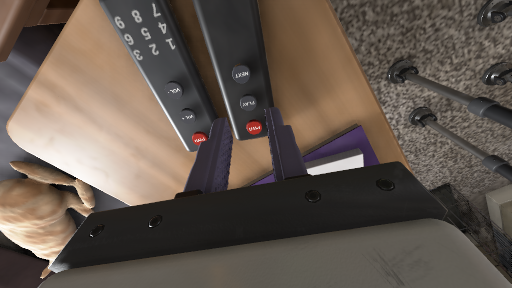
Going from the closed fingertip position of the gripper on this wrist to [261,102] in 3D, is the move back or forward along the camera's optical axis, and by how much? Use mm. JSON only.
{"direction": "forward", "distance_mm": 36}

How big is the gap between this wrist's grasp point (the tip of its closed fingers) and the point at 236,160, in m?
0.107

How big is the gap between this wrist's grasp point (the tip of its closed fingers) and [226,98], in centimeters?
4.8

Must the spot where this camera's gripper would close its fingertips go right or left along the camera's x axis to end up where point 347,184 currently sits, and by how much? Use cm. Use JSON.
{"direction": "right", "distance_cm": 3.4}

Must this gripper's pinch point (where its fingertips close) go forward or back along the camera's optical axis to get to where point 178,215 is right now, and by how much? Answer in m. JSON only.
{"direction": "back", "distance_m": 0.088}

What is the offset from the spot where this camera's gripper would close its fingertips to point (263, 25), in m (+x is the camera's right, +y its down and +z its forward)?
(0.012, -0.085, 0.016)

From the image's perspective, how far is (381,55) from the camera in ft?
2.643

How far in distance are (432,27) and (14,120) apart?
1.155 meters

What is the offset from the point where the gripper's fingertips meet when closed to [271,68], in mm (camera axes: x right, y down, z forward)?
(21, -56, 36)

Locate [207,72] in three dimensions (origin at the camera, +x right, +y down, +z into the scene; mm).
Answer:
(-46, -68, 188)

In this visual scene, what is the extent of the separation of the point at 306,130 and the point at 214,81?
4.50 inches

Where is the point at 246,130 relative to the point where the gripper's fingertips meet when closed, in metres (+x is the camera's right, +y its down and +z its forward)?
(-0.004, 0.001, 0.053)

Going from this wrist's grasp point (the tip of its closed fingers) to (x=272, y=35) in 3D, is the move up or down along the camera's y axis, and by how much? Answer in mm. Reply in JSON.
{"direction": "up", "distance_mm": 79}

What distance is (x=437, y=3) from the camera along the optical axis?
0.711m

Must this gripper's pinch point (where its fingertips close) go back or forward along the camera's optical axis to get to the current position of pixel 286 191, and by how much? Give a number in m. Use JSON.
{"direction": "back", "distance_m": 0.089}

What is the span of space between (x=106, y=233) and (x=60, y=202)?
0.721 metres

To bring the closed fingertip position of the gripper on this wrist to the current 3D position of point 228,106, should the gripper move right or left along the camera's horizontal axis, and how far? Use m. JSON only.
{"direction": "left", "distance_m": 0.021}

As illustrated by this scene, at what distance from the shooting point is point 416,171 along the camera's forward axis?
1186 millimetres

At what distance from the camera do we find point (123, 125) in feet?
0.713

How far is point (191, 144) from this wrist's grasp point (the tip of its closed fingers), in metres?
0.089
